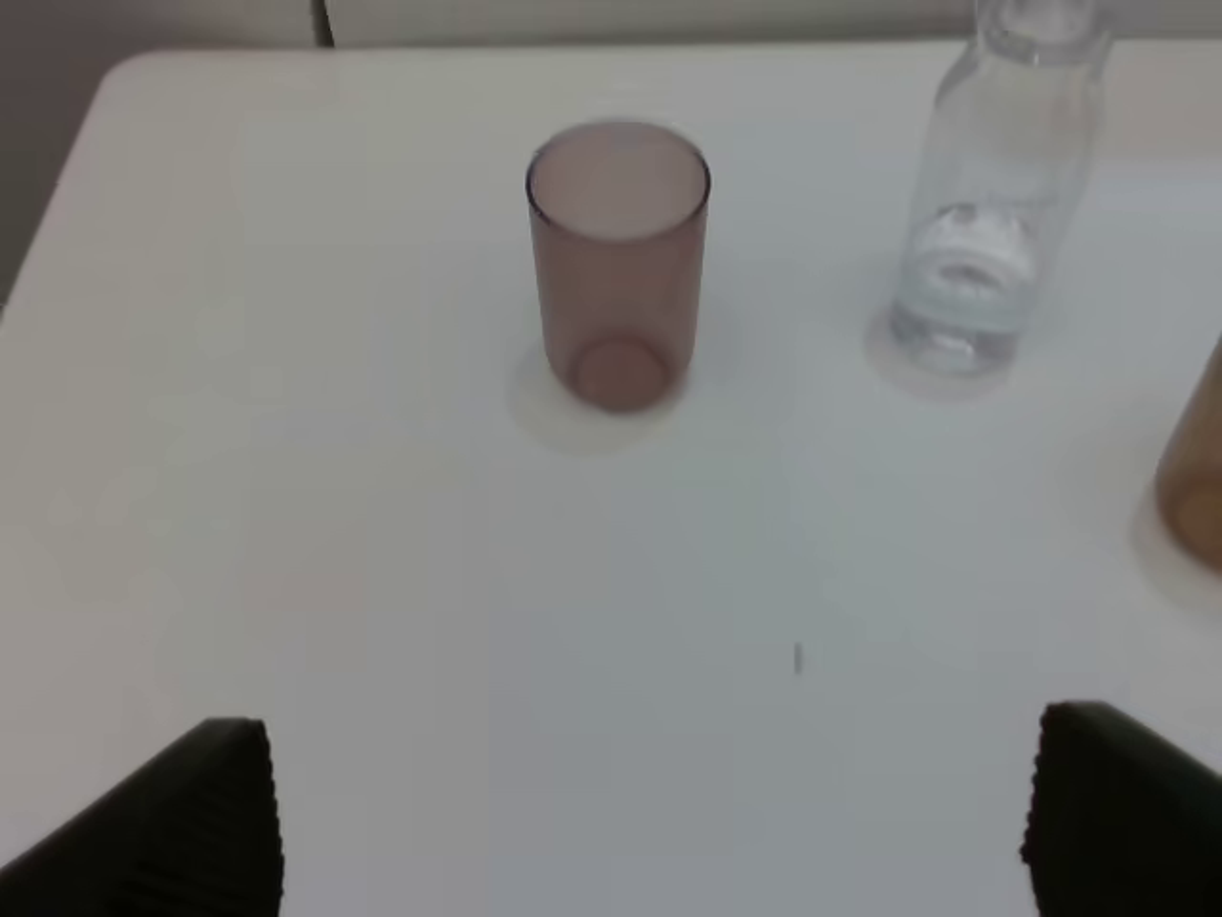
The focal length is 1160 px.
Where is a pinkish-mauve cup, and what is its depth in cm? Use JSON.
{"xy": [619, 258], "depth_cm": 40.8}
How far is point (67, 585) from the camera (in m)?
0.424
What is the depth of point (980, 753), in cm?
37.4
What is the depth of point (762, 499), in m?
0.444
